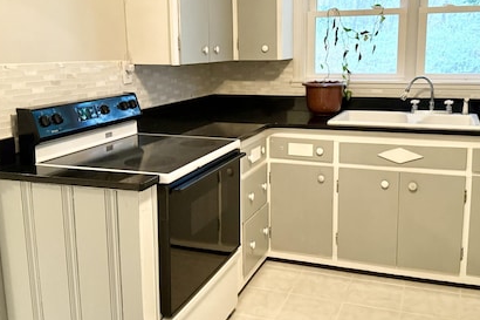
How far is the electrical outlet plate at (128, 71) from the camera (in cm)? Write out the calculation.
Edges: (127, 60), (128, 85)
Real span ≈ 13.0 cm
Span in the image = √((128 − 127)² + (85 − 60)²) = 25 px
Focal length ≈ 500 px
Depth = focal length × real span ÷ span in the image = 500 × 13.0 ÷ 25 = 260.0 cm
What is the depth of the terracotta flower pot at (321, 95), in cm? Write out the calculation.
Edges: (303, 85), (344, 85)
Real span ≈ 27.5 cm
Span in the image = 344 − 303 = 41 px
Depth = focal length × real span ÷ span in the image = 500 × 27.5 ÷ 41 = 335.4 cm
